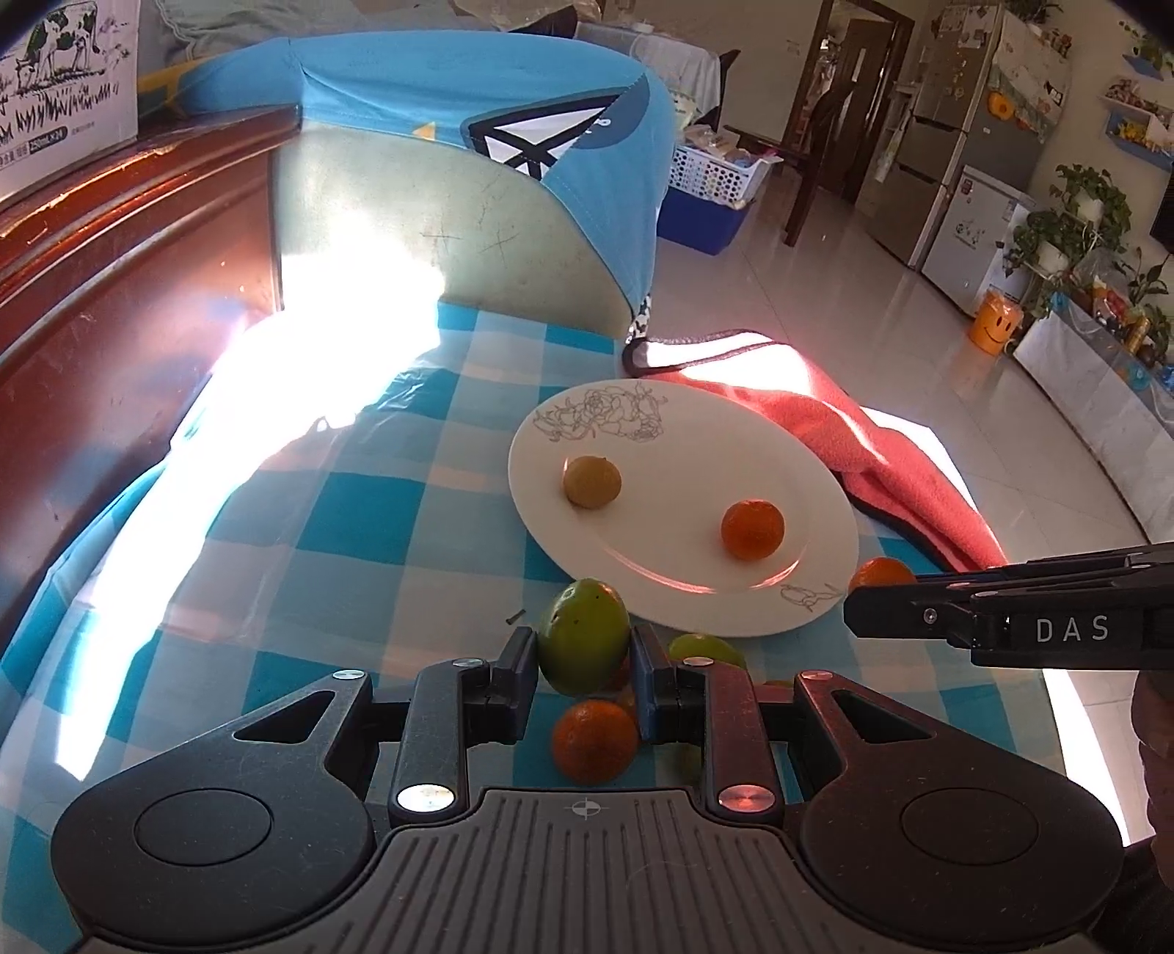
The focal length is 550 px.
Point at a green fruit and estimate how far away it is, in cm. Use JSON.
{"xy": [585, 627], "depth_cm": 14.7}
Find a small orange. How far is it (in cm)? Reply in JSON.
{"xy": [752, 525], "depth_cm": 27.4}
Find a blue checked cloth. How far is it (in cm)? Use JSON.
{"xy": [328, 518], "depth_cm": 25.8}
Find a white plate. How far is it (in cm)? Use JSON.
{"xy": [690, 452], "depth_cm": 34.6}
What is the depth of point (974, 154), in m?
1.930
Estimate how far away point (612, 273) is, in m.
0.412
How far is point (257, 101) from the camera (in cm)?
28.8
